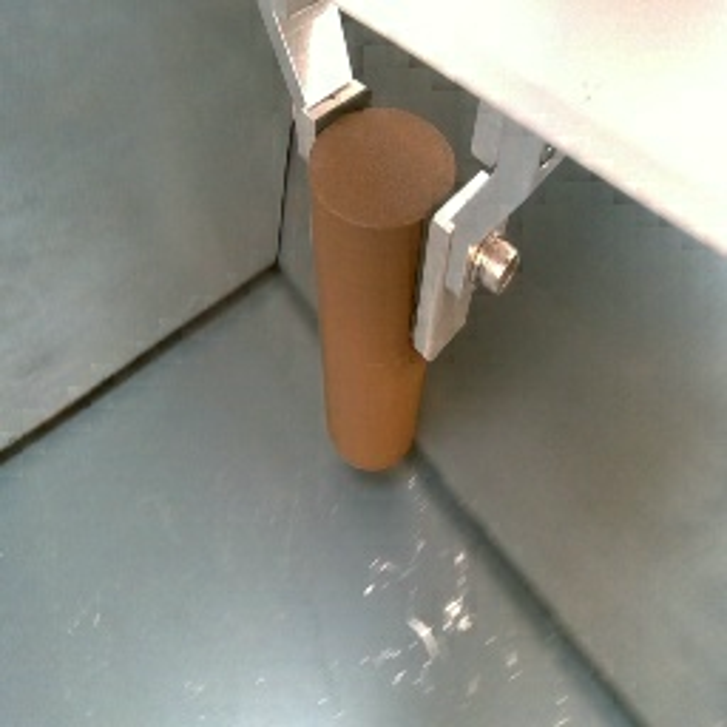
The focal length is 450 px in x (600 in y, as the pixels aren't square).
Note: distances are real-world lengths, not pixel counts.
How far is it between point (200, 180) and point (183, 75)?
4.3cm

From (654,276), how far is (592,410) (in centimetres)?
4.1

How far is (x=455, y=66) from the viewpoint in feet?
0.256

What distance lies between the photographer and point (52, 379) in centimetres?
22.6

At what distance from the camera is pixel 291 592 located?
187mm

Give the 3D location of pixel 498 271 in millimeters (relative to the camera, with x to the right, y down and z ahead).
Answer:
(36, -18, 111)

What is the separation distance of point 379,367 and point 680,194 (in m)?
0.097

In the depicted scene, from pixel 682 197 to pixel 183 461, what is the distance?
21.2 cm

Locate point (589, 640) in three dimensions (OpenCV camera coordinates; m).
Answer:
(0.087, 0.076, 0.163)

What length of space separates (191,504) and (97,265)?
4.27 inches

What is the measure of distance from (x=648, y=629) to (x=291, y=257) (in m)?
0.218

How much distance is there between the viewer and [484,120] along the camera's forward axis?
0.343ft

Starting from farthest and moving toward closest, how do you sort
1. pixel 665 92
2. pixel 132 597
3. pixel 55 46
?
pixel 55 46 > pixel 132 597 > pixel 665 92

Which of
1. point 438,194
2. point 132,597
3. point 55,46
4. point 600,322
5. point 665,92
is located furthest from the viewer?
point 55,46

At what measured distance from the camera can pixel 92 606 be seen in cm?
18.7

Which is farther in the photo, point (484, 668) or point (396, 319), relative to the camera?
point (484, 668)

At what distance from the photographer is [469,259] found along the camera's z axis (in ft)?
0.370

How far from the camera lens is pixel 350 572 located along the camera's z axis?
0.191 meters

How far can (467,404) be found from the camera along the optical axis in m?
0.196

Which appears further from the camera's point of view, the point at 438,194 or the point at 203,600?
the point at 203,600

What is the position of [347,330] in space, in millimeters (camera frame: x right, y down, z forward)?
(-2, -8, 140)

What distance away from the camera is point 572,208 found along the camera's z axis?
0.175 m

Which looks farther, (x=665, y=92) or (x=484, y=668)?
(x=484, y=668)
